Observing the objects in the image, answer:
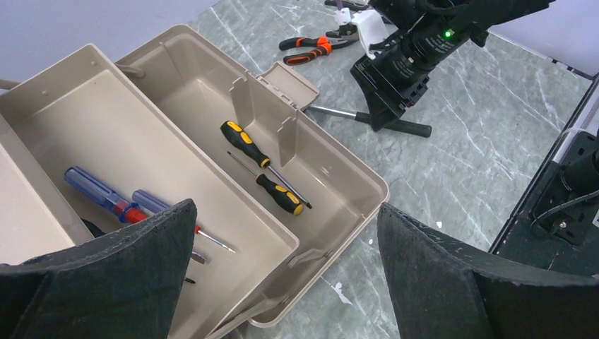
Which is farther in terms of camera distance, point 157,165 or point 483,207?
point 483,207

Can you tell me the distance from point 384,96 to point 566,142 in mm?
337

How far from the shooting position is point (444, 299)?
0.262ft

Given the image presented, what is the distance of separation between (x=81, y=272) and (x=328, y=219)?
394 millimetres

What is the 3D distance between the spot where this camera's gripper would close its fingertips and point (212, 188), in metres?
0.209

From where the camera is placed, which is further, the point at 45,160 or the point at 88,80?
the point at 88,80

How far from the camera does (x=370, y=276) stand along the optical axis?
418 mm

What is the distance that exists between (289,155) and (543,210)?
0.387 meters

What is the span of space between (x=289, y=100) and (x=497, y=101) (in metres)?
0.393

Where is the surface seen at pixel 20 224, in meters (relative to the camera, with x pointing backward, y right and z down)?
(-0.251, -0.232, 0.044)

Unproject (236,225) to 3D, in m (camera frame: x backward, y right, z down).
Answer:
(-0.320, -0.065, 0.057)

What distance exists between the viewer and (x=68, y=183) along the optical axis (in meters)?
0.334

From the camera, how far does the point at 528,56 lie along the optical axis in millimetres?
593

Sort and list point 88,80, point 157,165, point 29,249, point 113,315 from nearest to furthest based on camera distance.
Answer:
point 113,315, point 29,249, point 157,165, point 88,80

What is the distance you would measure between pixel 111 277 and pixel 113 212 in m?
0.272

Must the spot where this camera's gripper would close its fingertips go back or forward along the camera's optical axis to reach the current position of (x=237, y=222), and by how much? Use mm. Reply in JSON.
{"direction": "forward", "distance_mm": 172}

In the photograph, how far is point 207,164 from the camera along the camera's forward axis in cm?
34.3

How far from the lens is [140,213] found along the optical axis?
1.027 feet

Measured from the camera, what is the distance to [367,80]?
43.2 centimetres

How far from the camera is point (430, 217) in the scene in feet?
1.488

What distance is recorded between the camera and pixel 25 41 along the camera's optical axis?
0.457 meters

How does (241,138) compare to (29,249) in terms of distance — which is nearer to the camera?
(29,249)

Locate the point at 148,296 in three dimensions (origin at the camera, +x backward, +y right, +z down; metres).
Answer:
(-0.102, -0.050, 0.042)

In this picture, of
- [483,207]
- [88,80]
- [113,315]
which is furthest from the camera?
[483,207]

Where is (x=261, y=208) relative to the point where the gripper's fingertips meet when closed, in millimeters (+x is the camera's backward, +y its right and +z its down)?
(-140, -29, 18)

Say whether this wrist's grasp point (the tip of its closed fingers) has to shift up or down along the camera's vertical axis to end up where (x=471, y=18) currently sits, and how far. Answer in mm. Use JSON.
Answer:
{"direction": "up", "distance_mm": 168}

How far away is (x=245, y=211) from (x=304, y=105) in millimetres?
179
